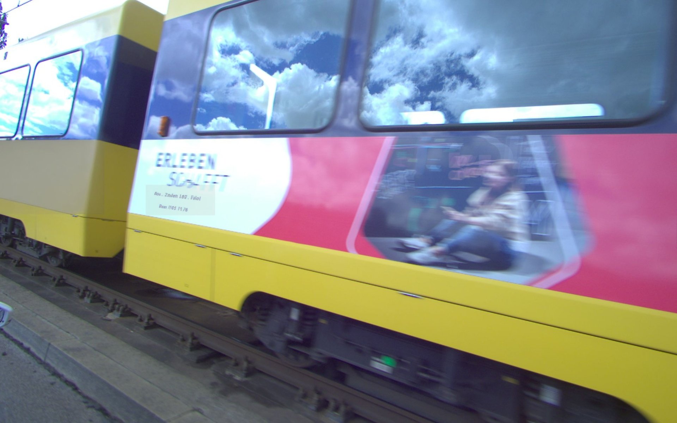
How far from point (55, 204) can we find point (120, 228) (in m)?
1.51

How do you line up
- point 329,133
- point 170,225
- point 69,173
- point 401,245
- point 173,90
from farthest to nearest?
point 69,173 > point 173,90 > point 170,225 > point 329,133 > point 401,245

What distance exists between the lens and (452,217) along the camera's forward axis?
6.16 ft

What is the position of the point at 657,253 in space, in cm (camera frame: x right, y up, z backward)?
(134, -13, -147)

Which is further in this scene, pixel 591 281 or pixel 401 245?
pixel 401 245

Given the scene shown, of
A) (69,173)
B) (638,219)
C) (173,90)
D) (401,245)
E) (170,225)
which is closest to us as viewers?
(638,219)

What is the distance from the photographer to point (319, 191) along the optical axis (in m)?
2.33

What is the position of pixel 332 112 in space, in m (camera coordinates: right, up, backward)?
(-0.06, 0.76, -2.52)

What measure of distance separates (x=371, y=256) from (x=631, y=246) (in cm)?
121

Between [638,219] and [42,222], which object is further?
[42,222]

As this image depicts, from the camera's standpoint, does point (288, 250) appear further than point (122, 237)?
No

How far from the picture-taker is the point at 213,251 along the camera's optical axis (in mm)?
2759

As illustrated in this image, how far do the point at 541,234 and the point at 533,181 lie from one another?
254 millimetres

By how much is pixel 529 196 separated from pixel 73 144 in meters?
4.89

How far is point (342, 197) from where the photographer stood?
2211 millimetres

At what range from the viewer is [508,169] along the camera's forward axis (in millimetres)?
1761

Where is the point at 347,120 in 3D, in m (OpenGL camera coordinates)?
(0.05, 0.65, -2.34)

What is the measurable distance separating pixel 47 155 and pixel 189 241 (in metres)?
3.16

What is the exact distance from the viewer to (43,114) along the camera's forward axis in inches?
385

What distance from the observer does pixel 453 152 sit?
190cm

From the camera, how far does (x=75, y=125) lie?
166 inches

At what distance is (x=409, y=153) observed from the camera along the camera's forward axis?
6.55ft

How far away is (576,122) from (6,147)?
7180mm
